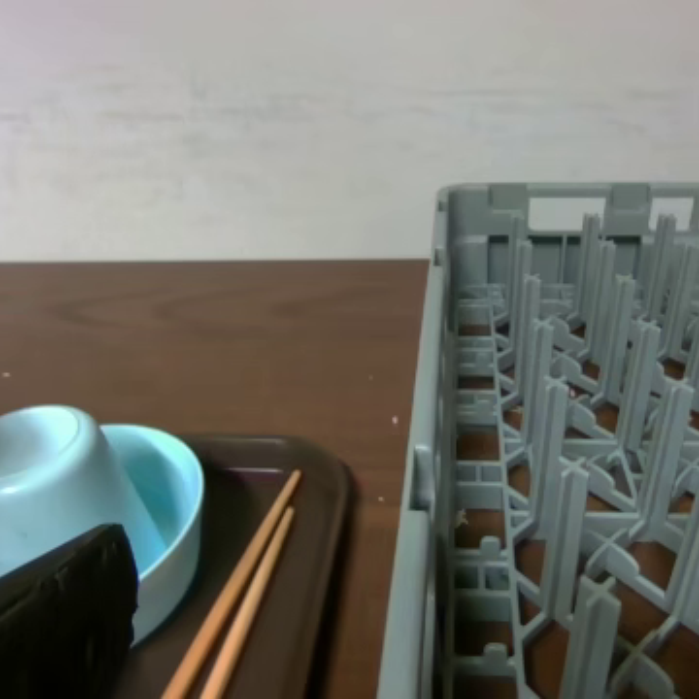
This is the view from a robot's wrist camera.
is the gripper right of the pale blue cup at pixel (35, 484)
Answer in JSON.
=> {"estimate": true}
Find: distance between gripper tips and the shallow light-blue dish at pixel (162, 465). Use cm. Answer in JSON.
=> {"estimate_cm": 25.2}
In this picture, how far from the camera is the pale blue cup at pixel (35, 484)? Use cm. Answer in JSON.
=> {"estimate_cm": 23.6}
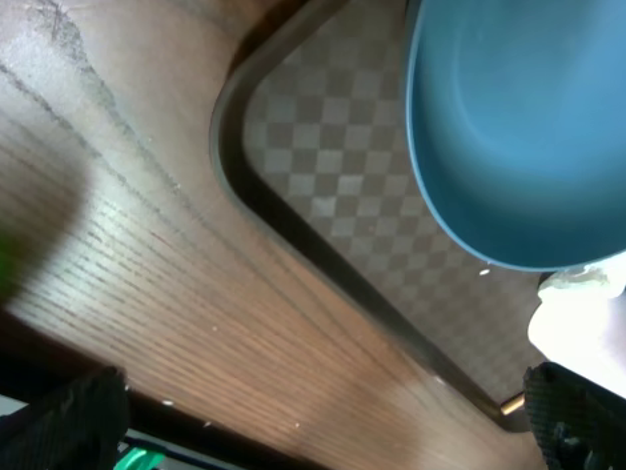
is the gripper right of the wider light-blue dish at pixel (576, 92)
Answer in JSON.
=> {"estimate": false}
In this picture, how far from the camera is the wider light-blue dish at pixel (576, 92)? Use cm. Answer in JSON.
=> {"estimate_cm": 21.8}
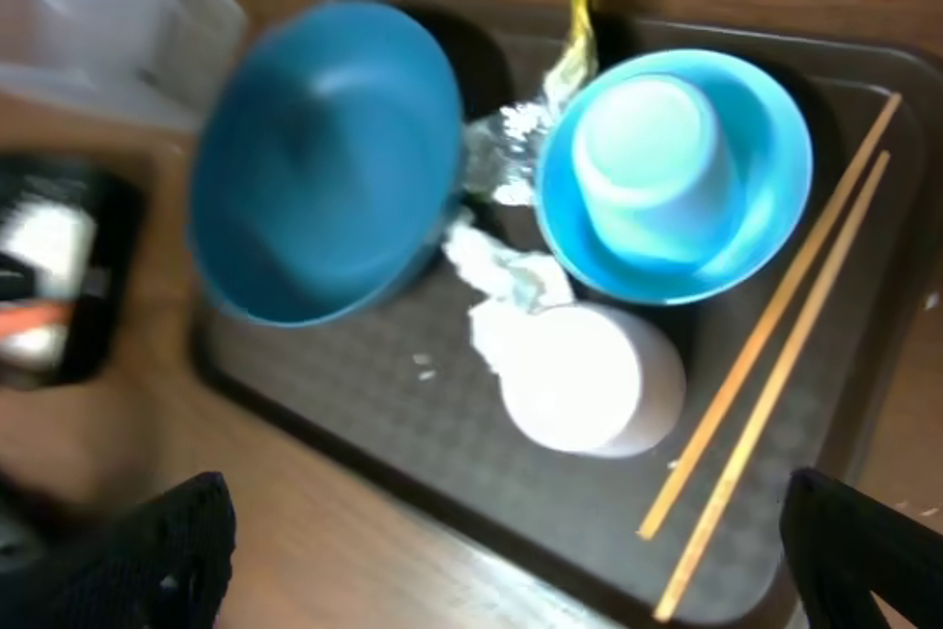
is the gripper right of the pale blue cup at pixel (652, 159)
Answer in JSON.
=> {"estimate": false}
In this picture, how far from the camera is the pale blue cup at pixel (652, 159)? Use cm. Answer in JSON.
=> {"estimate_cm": 21.4}
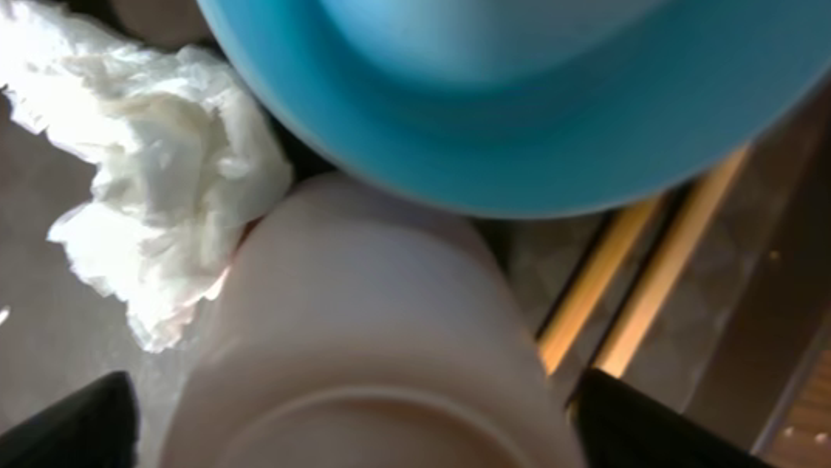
is the gripper right of the light-blue cup at pixel (721, 53)
Answer in JSON.
=> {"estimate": false}
In this picture, how far from the camera is the light-blue cup at pixel (721, 53)? Use cm. Answer in JSON.
=> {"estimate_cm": 10.1}
